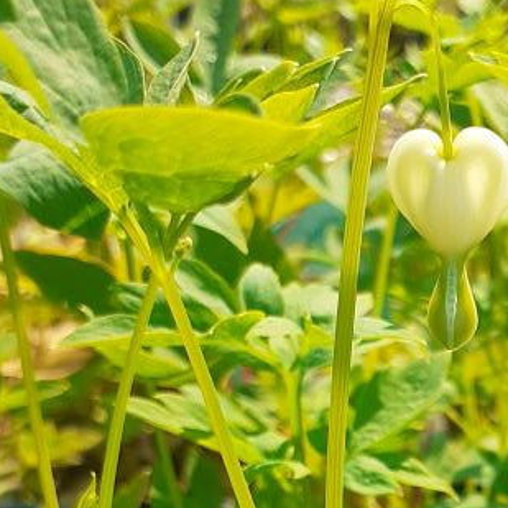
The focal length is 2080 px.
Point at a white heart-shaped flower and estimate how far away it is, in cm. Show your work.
Location: (452, 184)
Edge pixels: (395, 142), (498, 221)
Size in the image = sqrt((498 - 395)**2 + (221 - 142)**2) = 130 px
Actual size ~ 2.7 cm
Distance from the camera = focal length * actual size / size in the image = 2080 * 2.7 / 130 = 43.2 cm
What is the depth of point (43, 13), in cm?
38.8
